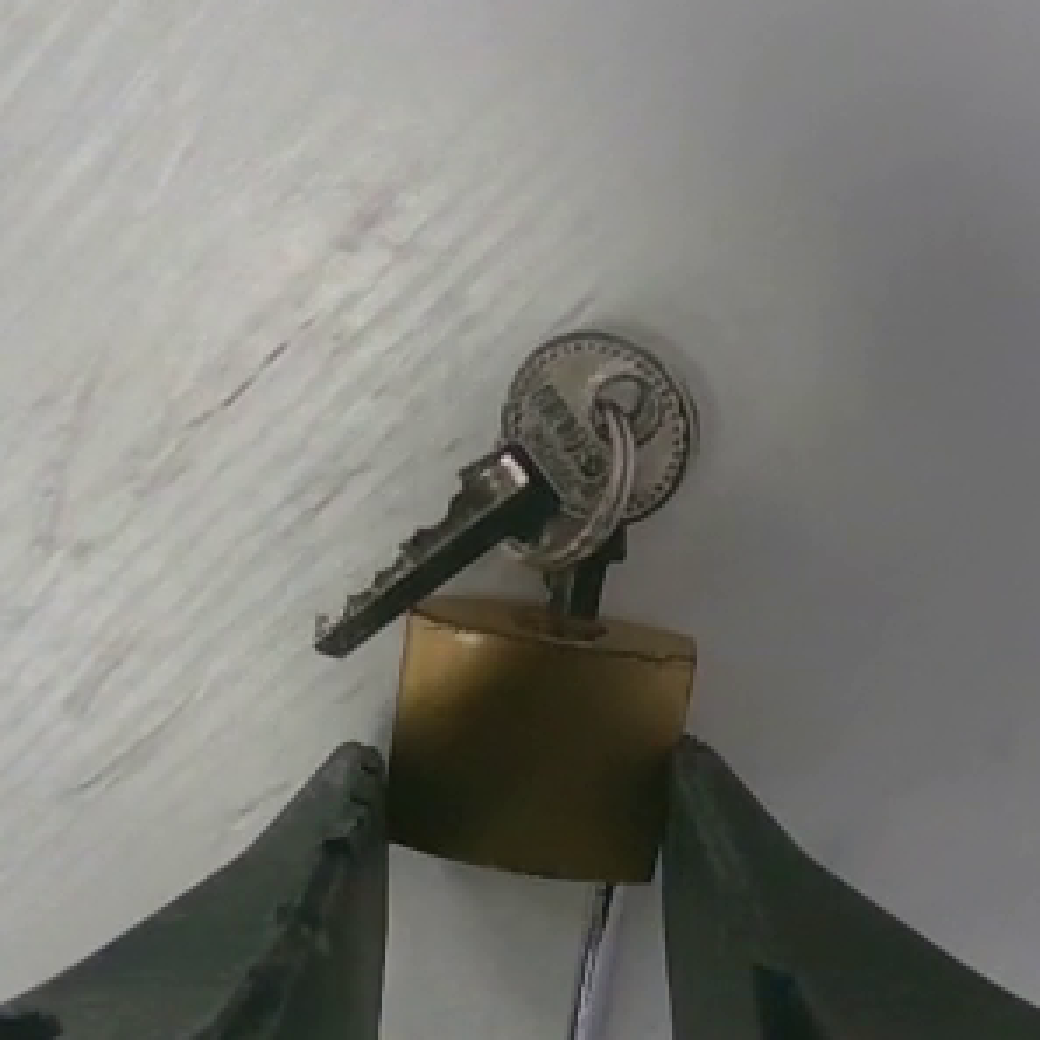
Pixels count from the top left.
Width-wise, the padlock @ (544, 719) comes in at 2.8 centimeters.
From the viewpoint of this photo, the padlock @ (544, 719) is 13.8 centimeters away.
